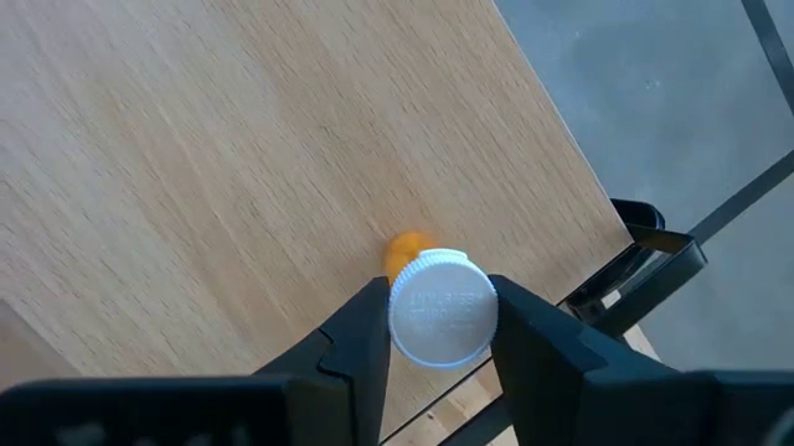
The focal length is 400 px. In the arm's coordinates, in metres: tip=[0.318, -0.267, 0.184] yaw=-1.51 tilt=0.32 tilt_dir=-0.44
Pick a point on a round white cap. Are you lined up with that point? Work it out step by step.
Round white cap: at (442, 299)
Where the gripper would land: (444, 291)
Offset right in the image ≈ -0.005 m
Offset up in the image ≈ 0.003 m
Image right, in the arm's axes = (cos(yaw), sin(yaw)) = (cos(-1.51), sin(-1.51)) = (0.061, -0.998)
Image up, in the arm's axes = (-sin(yaw), cos(yaw)) = (0.998, 0.061)
Move = offset right · image right + offset up · image up = -0.005 · (0.061, -0.998) + 0.003 · (0.998, 0.061) = (0.003, 0.005) m
New position = tip + move = (0.318, -0.267) + (0.003, 0.005) = (0.321, -0.262) m
Distance to move = √(0.003² + 0.005²) = 0.006 m
Lined up (within 0.02 m)? 0.006 < 0.02, so yes
